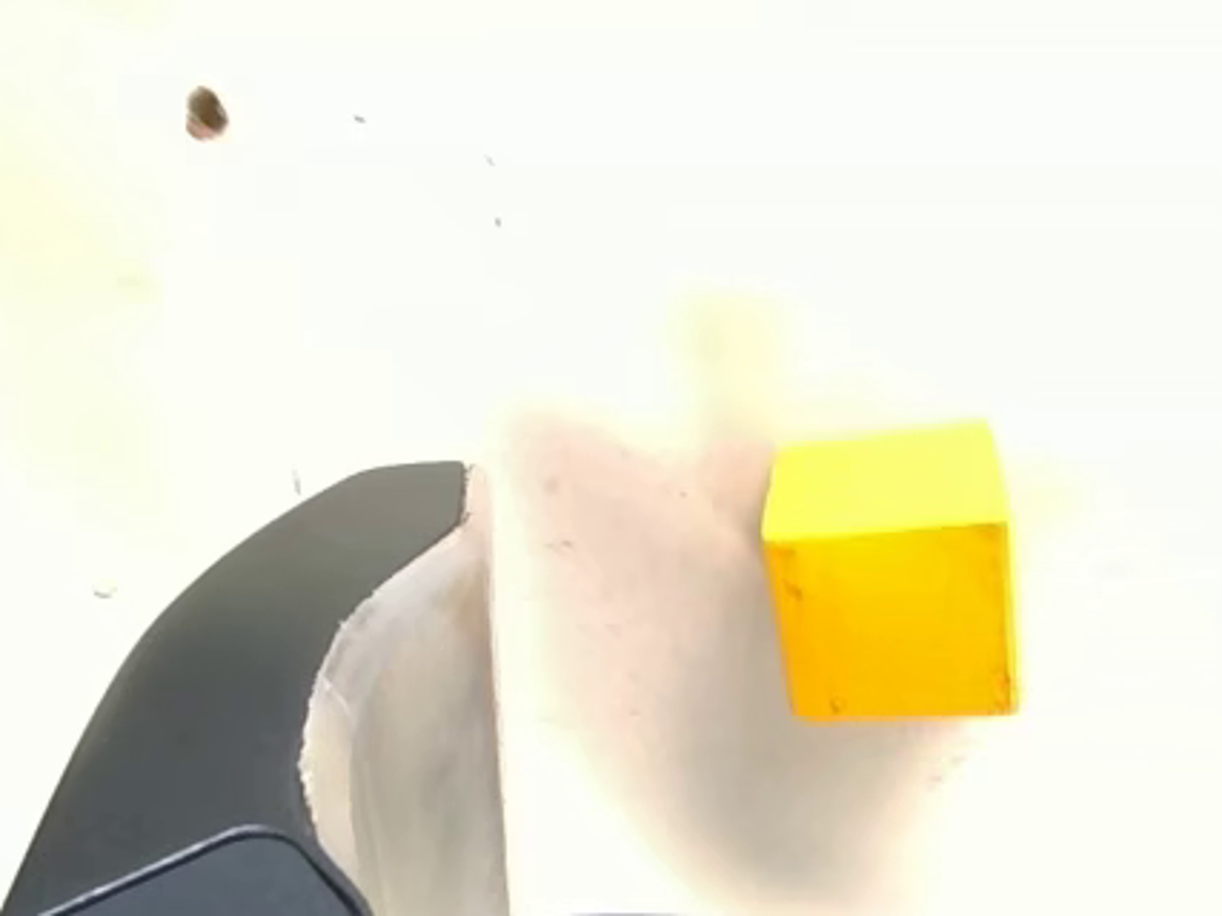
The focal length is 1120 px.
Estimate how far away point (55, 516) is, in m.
0.299
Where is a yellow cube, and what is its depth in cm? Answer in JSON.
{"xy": [891, 571], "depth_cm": 19.3}
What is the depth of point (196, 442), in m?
0.272
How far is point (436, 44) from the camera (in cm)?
20.7
